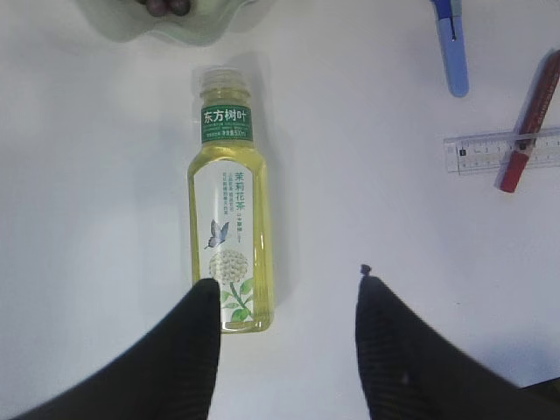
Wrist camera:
As far as I can tell, the bottle is 32.0 cm from the camera.
Width-wise, the bottle comes in at 6.0 cm.
The bottle at (228, 183) and the green label at (224, 122) are 5.0 cm apart.
The span of the bottle along its longest direction is 20.3 cm.
From one end to the other, the green label is roughly 3.9 cm.
Measured across, the green label comes to 2.7 cm.
As far as I can tell, the green label is 33.4 cm from the camera.
